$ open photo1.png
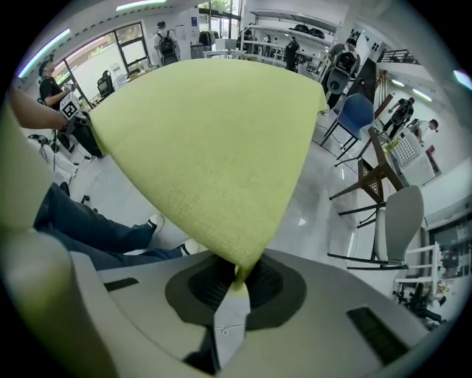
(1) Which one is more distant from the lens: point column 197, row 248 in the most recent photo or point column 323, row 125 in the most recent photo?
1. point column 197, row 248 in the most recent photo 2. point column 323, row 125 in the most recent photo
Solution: 2. point column 323, row 125 in the most recent photo
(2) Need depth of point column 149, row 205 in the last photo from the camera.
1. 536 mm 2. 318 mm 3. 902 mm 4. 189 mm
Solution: 3. 902 mm
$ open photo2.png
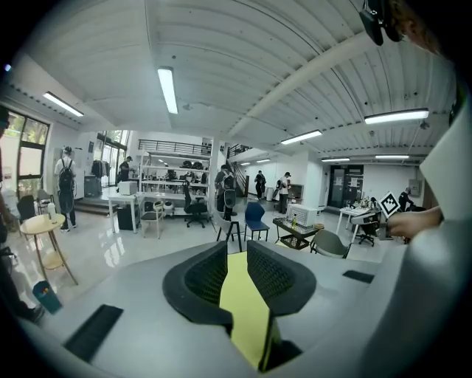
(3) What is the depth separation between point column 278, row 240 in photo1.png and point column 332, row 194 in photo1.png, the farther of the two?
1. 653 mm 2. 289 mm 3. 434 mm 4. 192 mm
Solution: 4. 192 mm
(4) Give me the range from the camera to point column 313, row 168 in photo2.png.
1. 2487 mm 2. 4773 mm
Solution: 2. 4773 mm
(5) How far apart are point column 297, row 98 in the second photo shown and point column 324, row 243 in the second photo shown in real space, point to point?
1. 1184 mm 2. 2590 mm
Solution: 2. 2590 mm
